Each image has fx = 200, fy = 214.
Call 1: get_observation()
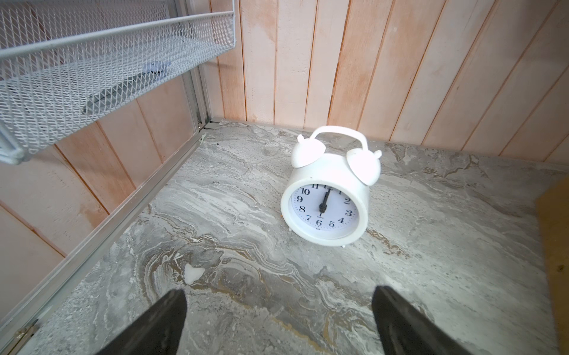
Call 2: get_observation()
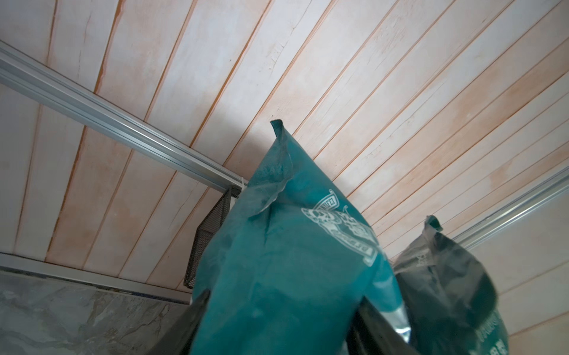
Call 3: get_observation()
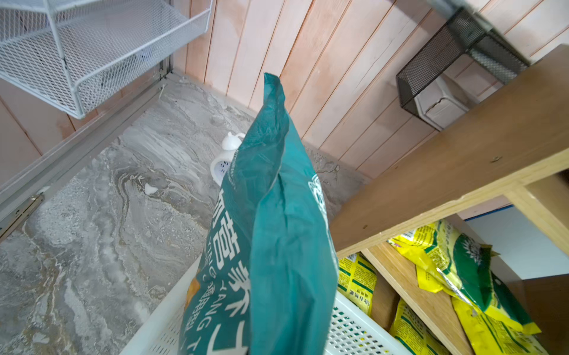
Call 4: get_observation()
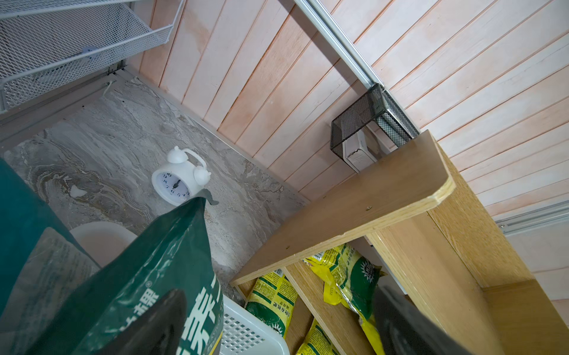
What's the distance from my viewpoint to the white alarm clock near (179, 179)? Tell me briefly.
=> Looks like 37.3 centimetres.
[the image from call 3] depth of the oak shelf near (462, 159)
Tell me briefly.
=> The oak shelf near (462, 159) sits about 21.6 centimetres away.
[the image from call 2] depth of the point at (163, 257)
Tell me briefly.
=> Estimated at 45.5 centimetres.
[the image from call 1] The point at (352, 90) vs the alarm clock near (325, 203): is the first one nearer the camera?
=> no
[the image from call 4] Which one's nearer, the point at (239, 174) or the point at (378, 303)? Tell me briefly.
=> the point at (378, 303)
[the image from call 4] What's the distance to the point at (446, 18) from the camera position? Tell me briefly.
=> Depth: 38.9 centimetres.
